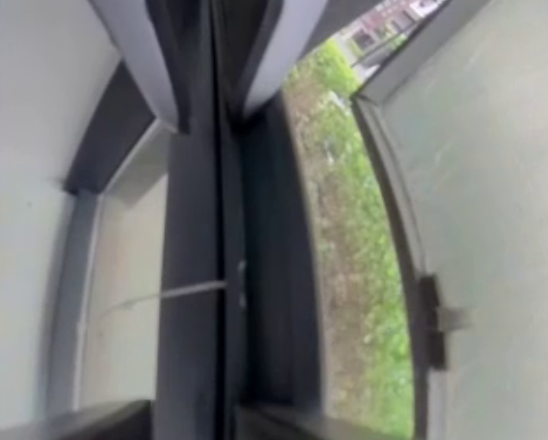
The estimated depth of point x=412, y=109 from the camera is 446 mm.
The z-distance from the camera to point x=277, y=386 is 97 mm.
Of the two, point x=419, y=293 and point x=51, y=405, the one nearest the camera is point x=419, y=293.
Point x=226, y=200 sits 129 mm from the camera.
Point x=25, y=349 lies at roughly 409 mm from the camera.
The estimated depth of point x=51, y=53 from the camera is 351 mm.
